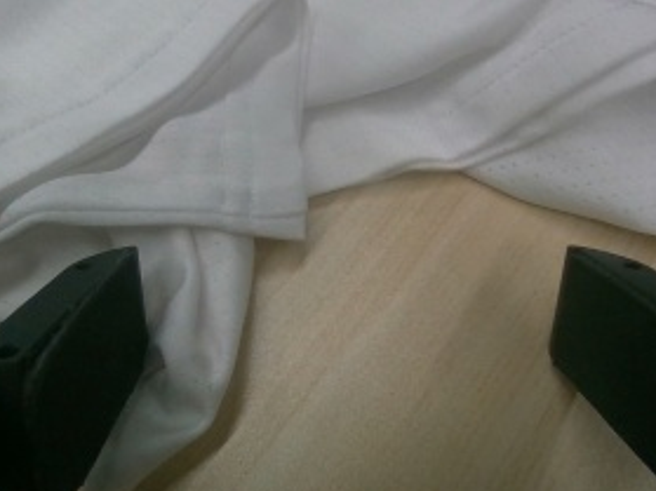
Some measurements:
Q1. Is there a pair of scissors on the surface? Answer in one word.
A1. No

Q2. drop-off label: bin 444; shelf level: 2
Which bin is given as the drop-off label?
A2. Bin 444

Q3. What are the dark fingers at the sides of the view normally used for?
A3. They are used to grip and hold objects.

Q4. How far is the white shirt located at (151,102) from me, looking through this camera?
A4. about 10.4 cm

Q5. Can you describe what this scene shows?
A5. White fabric, which looks like a piece of clothing, lies loosely folded on a light wood-grain surface. Two dark gripper fingers reach in from the left and right edges. Part of the fabric hangs down near the left finger.

